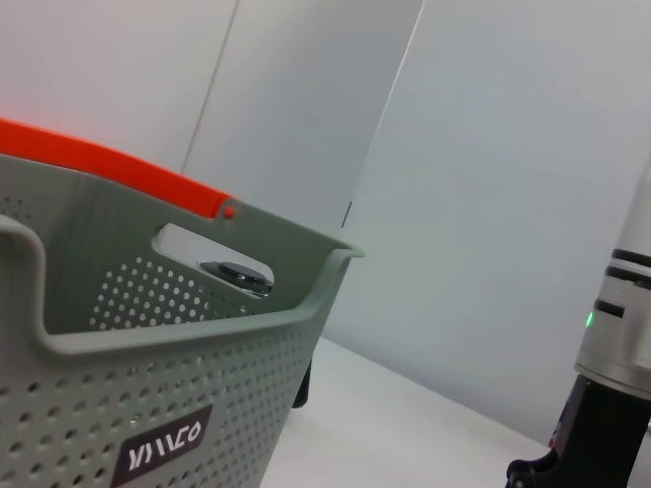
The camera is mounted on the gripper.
The camera depth at the spot at (x=114, y=62) is 0.493 m.
Out of the spot at (x=609, y=80) and the spot at (x=104, y=294), the one further from the camera is the spot at (x=609, y=80).
The camera sees the spot at (x=457, y=83) at a depth of 0.916 m.
The spot at (x=35, y=33) appears at a camera distance of 0.427 m.
From the viewpoint of this photo, the spot at (x=399, y=403) is 0.753 m away.
In this image, the depth of the spot at (x=214, y=148) is roughly 0.639 m.
The spot at (x=114, y=62) and the spot at (x=35, y=33) are 0.074 m apart.
